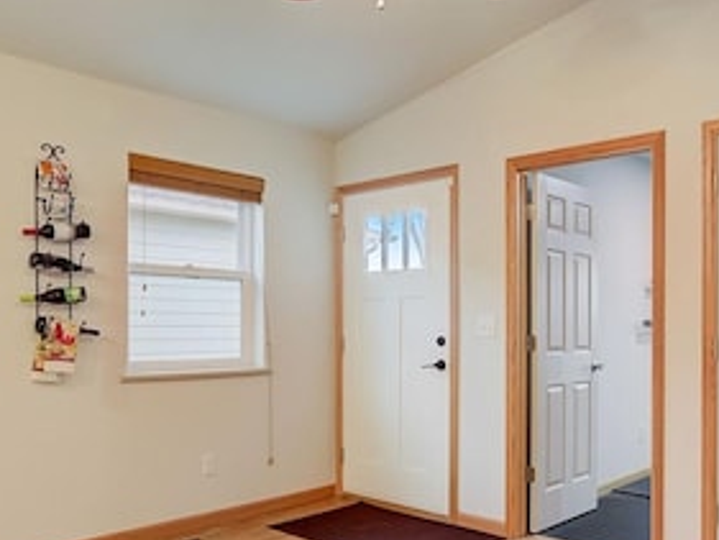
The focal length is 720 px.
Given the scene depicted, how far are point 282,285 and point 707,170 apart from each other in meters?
2.50

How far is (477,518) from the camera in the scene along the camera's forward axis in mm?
3915

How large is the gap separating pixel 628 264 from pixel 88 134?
11.7 ft

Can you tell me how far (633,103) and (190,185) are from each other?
237 cm

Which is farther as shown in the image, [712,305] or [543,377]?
[543,377]

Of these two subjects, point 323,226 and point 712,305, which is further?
point 323,226

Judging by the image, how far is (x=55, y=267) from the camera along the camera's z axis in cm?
355

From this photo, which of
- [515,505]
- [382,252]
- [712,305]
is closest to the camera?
[712,305]

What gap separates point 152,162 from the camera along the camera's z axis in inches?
156

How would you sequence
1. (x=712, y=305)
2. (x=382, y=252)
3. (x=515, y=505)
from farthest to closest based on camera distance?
(x=382, y=252) > (x=515, y=505) > (x=712, y=305)

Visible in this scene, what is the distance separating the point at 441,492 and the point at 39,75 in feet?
9.91

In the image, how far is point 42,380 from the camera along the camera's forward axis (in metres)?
3.49

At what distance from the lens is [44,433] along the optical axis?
3493mm

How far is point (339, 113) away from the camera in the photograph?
14.7 ft

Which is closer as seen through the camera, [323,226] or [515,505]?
[515,505]

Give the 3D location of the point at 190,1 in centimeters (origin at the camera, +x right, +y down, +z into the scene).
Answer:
(-71, -113, 326)

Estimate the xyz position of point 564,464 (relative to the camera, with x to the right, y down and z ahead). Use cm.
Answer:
(120, 114, 405)

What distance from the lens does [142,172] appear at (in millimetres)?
3960

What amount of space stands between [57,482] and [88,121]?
1.78 meters

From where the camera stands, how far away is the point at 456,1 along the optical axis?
11.3 feet

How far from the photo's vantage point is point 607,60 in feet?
11.6

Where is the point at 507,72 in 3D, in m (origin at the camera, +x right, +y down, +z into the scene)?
(0.81, -1.04, 3.94)

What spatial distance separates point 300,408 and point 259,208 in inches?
50.0
